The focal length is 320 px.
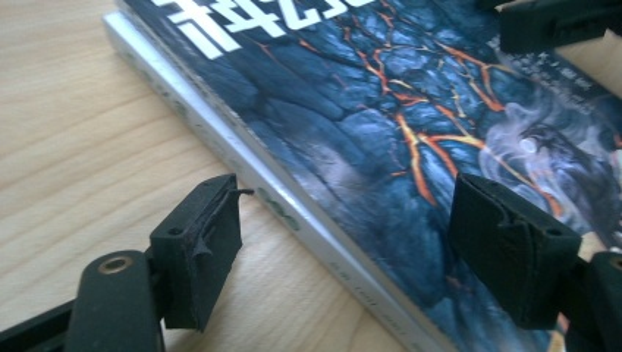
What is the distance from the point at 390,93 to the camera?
0.135 m

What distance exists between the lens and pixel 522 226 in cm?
6.7

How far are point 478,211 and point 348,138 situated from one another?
2.01 inches

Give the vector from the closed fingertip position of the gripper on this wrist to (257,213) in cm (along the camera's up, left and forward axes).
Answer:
(-0.7, 3.0, 0.6)

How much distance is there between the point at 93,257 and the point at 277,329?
0.204 ft

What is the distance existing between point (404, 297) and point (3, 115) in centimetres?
15.3

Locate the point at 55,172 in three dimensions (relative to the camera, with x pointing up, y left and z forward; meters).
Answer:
(0.001, 0.089, 0.109)

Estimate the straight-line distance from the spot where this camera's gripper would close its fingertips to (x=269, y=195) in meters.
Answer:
0.025

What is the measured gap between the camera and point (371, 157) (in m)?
0.114

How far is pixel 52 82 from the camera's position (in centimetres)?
12.7

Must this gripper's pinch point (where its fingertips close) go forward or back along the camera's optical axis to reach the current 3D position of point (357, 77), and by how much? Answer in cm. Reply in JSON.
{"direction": "forward", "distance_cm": 2.1}

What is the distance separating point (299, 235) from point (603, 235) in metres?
0.116

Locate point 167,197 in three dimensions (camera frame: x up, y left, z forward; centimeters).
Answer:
(-0.8, 5.2, 11.4)

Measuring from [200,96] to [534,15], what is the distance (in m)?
0.144

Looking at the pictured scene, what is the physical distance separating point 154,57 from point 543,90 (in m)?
0.187

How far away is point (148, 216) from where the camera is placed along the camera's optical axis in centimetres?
10.9

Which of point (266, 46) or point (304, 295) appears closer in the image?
point (304, 295)

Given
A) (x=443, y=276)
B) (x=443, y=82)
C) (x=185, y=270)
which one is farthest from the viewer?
(x=443, y=82)

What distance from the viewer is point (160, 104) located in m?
0.134

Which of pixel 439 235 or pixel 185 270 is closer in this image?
pixel 185 270

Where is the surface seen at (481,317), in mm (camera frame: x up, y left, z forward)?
(-42, -50, 93)

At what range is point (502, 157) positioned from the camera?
13.1 cm

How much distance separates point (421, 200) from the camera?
0.359ft

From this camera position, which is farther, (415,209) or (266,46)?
(266,46)

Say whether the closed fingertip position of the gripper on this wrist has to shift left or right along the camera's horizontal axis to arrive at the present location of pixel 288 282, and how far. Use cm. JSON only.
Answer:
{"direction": "left", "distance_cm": 1.8}

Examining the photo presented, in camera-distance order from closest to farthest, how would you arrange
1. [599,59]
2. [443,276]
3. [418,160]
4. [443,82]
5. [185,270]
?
1. [185,270]
2. [443,276]
3. [418,160]
4. [443,82]
5. [599,59]

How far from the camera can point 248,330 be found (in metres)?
0.098
